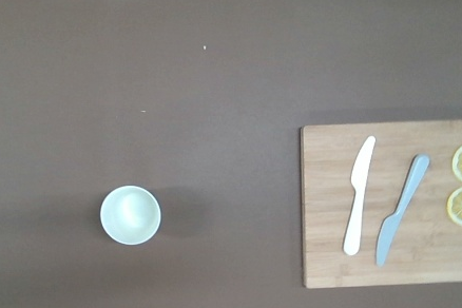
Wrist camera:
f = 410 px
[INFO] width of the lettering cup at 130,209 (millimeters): 85
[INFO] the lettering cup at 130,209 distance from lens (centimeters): 59.9
